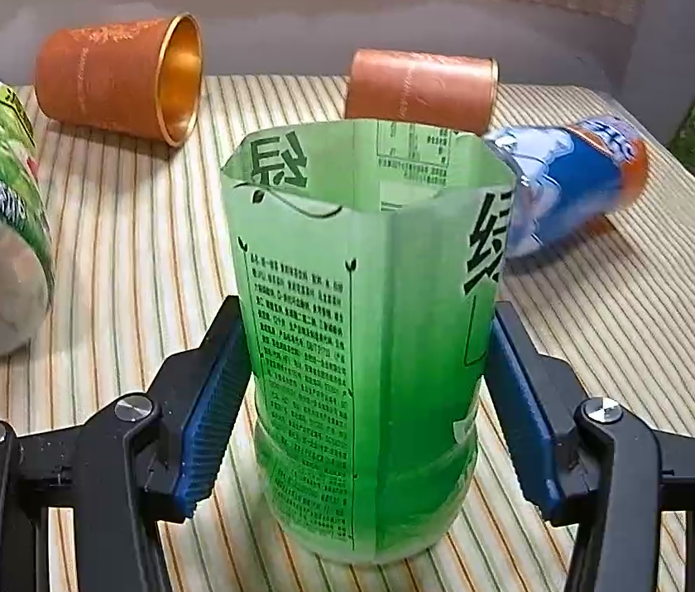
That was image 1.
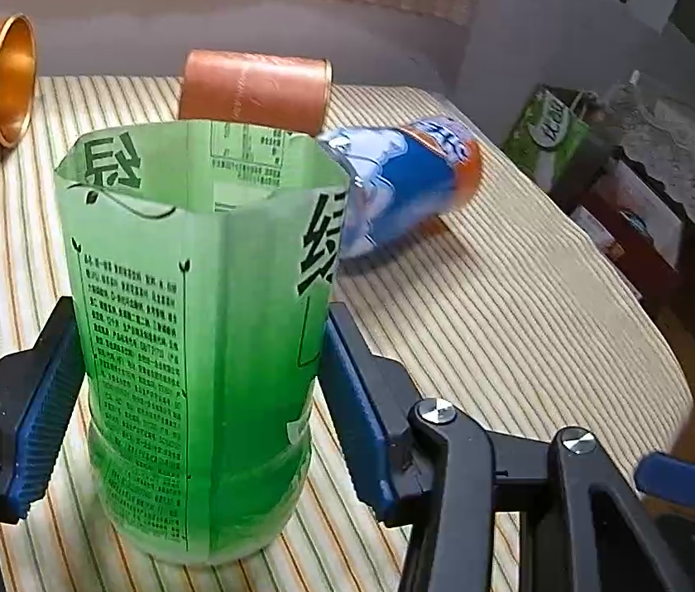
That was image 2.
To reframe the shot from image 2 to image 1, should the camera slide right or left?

Left

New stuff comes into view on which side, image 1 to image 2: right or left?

Right

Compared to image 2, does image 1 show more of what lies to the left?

Yes

